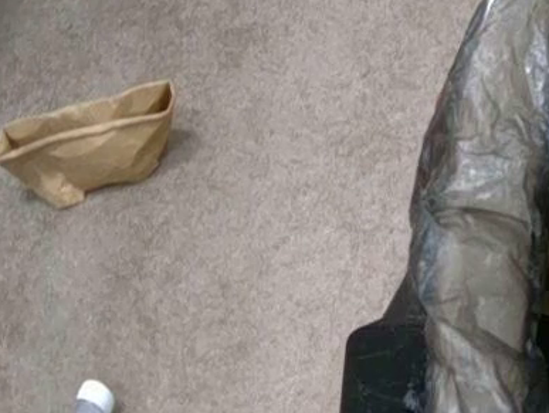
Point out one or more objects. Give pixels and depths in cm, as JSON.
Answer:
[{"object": "brown paper bag", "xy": [87, 142], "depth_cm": 77.8}]

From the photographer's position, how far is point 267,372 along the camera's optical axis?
2.063 ft

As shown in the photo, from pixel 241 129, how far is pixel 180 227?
0.392ft

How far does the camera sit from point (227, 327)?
26.26 inches

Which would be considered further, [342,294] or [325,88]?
[325,88]

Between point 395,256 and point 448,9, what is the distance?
1.017 ft

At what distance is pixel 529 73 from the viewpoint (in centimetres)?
11.5

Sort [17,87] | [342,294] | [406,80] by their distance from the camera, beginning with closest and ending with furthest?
1. [342,294]
2. [406,80]
3. [17,87]

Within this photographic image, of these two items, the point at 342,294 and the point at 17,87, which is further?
the point at 17,87

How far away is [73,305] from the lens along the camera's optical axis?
2.370ft

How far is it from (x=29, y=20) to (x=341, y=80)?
1.522 ft

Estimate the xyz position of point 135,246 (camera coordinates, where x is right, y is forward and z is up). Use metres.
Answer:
(-0.138, 0.749, -0.032)

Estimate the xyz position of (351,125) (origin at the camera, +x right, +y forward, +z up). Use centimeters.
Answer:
(8.8, 77.7, 6.7)

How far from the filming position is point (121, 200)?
793 mm

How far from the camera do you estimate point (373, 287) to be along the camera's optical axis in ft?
2.14

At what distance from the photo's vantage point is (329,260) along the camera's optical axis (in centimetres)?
68.2

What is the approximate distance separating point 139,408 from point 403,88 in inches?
15.25

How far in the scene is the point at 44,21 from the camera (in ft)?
3.34
